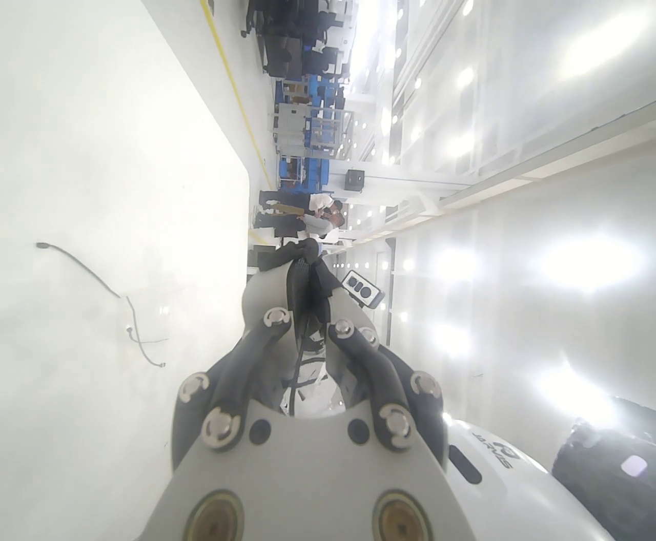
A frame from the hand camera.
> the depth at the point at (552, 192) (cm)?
Maybe 339.6 cm.
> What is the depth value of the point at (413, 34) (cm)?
I'd estimate 448.6 cm.
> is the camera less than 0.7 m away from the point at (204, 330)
Yes
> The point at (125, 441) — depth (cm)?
27.5 cm.
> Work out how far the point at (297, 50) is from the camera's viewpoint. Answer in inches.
The depth is 125.3 in.
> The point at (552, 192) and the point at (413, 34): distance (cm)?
About 398.2 cm apart.
